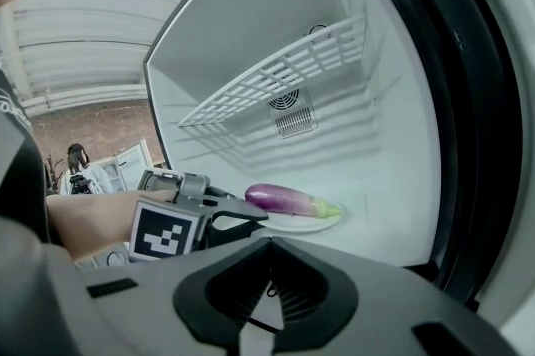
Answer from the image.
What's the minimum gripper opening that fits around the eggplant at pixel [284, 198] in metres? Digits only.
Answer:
0.043
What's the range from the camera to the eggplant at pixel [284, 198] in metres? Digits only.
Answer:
0.246
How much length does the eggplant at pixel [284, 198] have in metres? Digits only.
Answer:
0.170
